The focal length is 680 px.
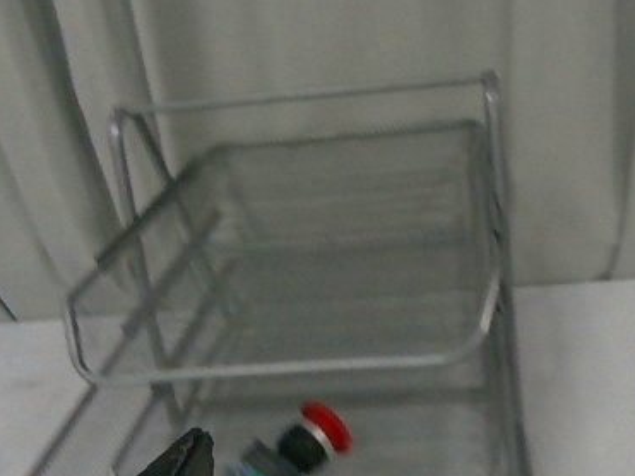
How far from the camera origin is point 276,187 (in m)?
0.667

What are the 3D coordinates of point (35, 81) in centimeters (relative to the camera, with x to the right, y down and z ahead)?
(-24.5, -13.6, 64.2)

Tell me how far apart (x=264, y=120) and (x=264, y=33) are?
76 millimetres

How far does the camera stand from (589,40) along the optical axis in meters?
0.559

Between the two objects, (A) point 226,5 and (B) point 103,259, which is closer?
(B) point 103,259

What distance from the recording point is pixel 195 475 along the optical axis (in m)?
0.091

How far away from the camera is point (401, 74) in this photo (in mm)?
602

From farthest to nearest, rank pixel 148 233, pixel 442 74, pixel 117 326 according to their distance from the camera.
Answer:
pixel 442 74
pixel 148 233
pixel 117 326

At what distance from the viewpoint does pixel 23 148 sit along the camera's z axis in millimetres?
674

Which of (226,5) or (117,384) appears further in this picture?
(226,5)

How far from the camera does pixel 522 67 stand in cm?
57.9

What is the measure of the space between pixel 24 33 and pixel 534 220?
483 millimetres

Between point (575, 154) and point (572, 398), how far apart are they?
22.4 cm

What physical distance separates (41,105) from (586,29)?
0.481 meters

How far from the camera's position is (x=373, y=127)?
0.623m

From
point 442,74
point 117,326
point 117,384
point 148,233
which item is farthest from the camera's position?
point 442,74

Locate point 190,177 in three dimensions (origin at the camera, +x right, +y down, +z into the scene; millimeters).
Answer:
(-107, -51, 612)

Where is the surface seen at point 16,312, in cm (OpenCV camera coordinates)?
(-33.3, 8.5, 80.6)

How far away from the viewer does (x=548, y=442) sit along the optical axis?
1.616ft

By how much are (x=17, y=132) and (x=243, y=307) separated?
0.263 meters

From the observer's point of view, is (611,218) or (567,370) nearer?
(567,370)

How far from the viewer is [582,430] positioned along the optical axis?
1.628 feet

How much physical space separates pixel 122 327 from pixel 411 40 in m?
0.331
